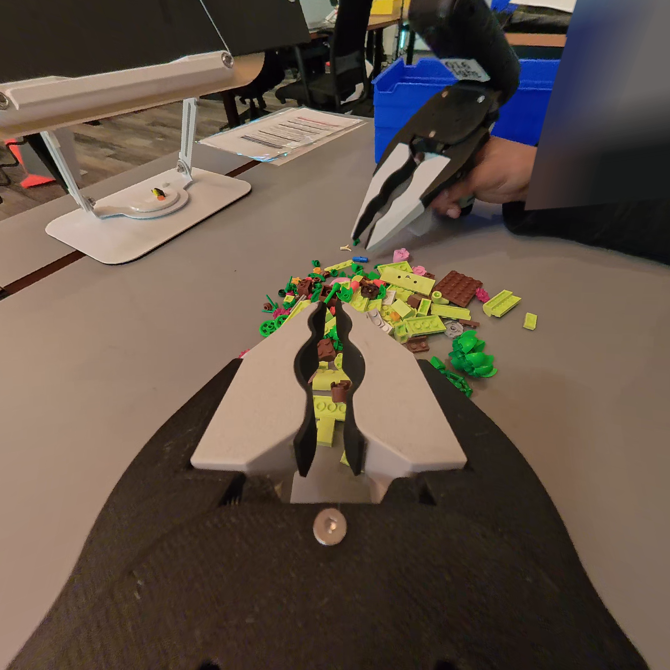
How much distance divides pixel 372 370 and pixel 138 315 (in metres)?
0.254

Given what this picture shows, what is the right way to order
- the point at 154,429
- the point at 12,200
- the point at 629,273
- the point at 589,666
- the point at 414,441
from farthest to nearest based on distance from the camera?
the point at 12,200
the point at 629,273
the point at 154,429
the point at 414,441
the point at 589,666

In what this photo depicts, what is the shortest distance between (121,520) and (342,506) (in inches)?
1.68

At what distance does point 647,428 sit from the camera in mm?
182

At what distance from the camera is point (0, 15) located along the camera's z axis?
0.192 metres

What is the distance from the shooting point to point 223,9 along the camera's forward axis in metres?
0.279

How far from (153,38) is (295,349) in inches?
13.23

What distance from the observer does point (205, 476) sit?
0.203 ft

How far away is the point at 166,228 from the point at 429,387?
1.240 ft

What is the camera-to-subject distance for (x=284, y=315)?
0.241 m

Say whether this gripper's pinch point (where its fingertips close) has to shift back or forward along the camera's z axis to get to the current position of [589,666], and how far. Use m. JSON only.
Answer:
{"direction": "back", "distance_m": 0.116}

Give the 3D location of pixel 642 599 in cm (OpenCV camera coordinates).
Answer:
(14.4, 12.4, 13.2)

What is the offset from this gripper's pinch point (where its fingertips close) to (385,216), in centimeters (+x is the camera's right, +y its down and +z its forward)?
(4.8, -9.8, 11.5)

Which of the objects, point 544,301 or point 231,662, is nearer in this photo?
point 231,662

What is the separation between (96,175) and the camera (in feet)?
7.247

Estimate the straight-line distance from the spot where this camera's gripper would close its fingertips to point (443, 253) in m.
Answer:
0.206

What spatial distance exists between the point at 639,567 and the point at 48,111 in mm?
468

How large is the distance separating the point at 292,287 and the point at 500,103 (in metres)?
0.242

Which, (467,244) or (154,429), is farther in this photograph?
(467,244)

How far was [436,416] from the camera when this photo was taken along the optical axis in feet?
0.249

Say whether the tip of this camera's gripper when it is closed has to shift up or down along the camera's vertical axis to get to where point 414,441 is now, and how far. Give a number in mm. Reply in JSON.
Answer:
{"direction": "down", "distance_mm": 41}

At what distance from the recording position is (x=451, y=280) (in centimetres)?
26.8

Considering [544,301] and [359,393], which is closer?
[359,393]

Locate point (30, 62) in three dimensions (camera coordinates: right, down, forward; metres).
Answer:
(-0.221, -0.198, 0.204)

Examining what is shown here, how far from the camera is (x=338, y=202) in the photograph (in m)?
0.382

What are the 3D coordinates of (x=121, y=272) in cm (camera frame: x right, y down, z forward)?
(-22.4, -6.6, 29.6)

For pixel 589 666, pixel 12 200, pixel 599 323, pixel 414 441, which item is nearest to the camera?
pixel 589 666
